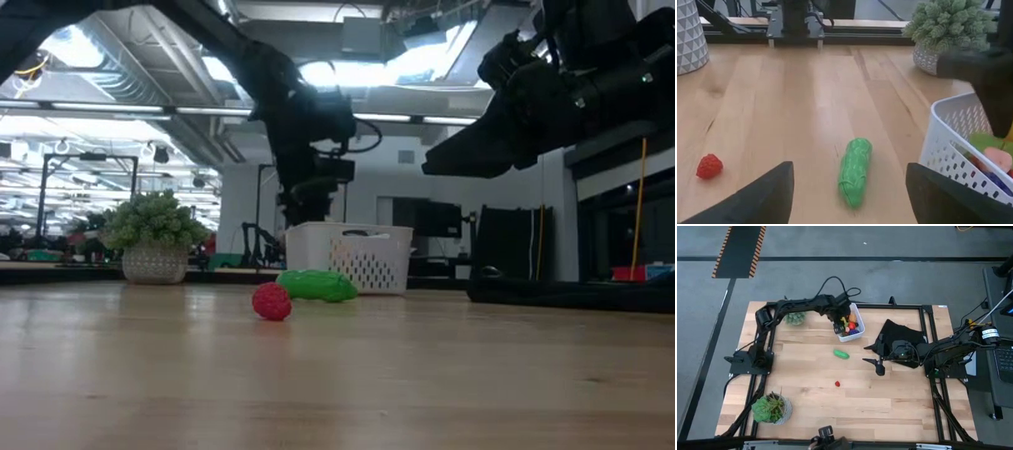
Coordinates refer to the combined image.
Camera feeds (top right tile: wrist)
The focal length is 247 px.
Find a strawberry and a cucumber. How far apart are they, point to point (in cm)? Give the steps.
Strawberry: at (710, 166), depth ≈ 26.1 cm
Cucumber: at (854, 171), depth ≈ 25.6 cm
Difference in the image plane ≈ 15.4 cm
Depth difference = 26.1 - 25.6 = 0.5 cm
Straight-line distance = √(difference in the image plane² + depth difference²) = √(15.4² + 0.5²) = 15.4 cm
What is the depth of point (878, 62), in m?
0.514
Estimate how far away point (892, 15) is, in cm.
364.4
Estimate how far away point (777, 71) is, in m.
0.458
